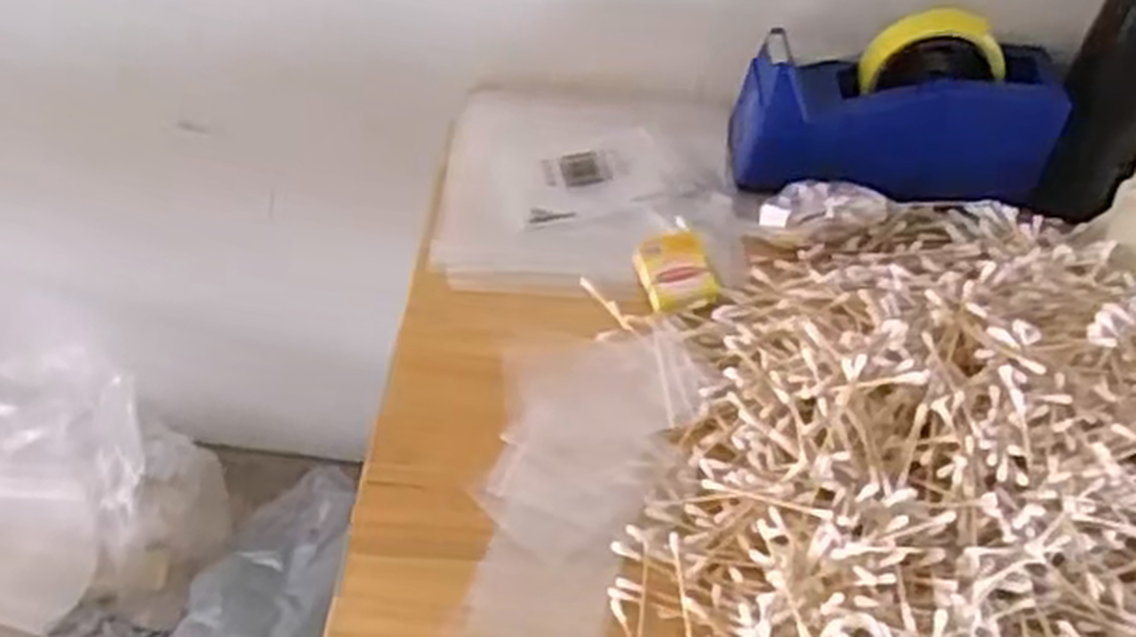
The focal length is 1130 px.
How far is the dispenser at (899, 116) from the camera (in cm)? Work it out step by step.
Opposite edges: (735, 101), (1069, 114)
Real size: about 22.3 cm
Size in pixels = sqrt((1069 - 735)^2 + (114 - 101)^2) = 334 px
Depth = focal length * real size / size in pixels = 1130 * 22.3 / 334 = 75.4 cm
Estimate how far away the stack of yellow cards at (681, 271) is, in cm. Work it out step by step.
Opposite edges: (658, 234), (689, 307)
Real size: about 5.0 cm
Size in pixels = sqrt((689 - 658)^2 + (307 - 234)^2) = 79 px
Depth = focal length * real size / size in pixels = 1130 * 5.0 / 79 = 71.5 cm
